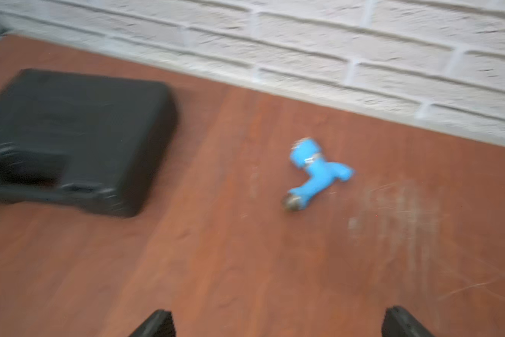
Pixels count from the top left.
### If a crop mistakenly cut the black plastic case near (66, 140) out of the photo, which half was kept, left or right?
Right.

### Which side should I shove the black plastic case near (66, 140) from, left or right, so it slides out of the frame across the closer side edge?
Right.

